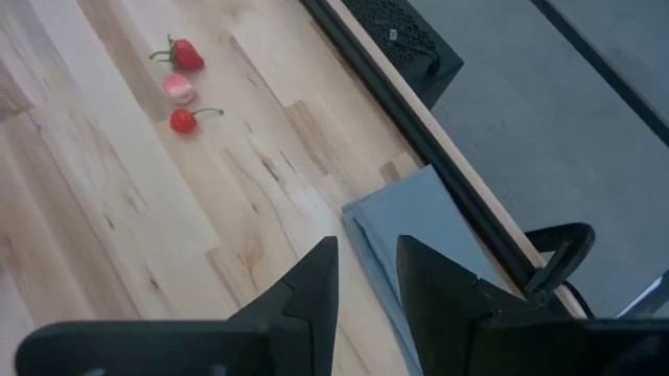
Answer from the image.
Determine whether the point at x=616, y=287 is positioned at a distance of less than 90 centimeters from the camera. no
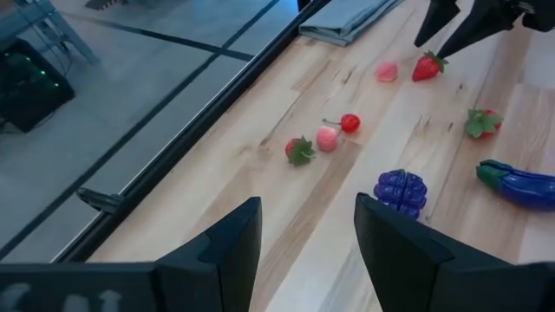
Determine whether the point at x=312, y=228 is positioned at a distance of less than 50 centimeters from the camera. yes
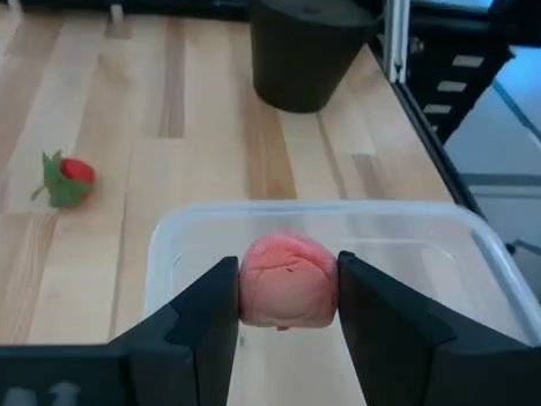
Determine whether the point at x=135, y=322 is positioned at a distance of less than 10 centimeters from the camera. no
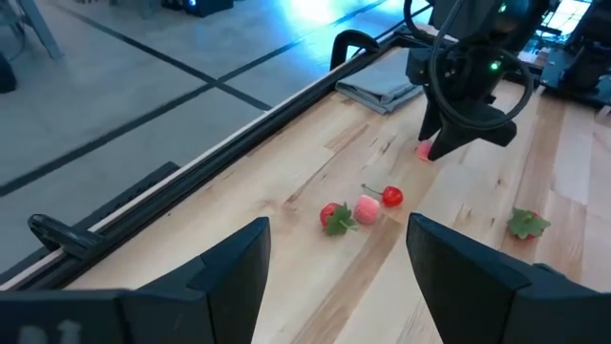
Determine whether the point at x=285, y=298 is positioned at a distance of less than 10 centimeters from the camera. no
